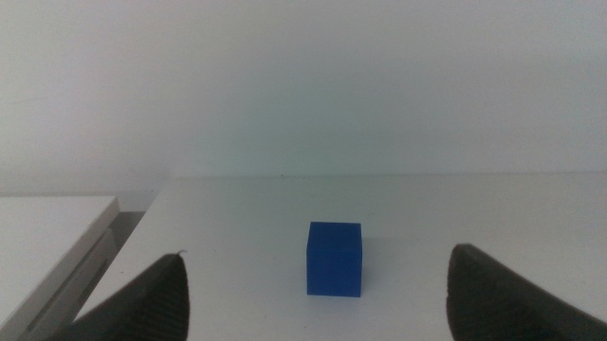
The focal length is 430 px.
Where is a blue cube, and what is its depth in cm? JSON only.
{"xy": [334, 260], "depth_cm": 38.4}
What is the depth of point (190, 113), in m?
0.609
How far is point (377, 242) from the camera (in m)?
0.486
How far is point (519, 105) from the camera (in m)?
0.601
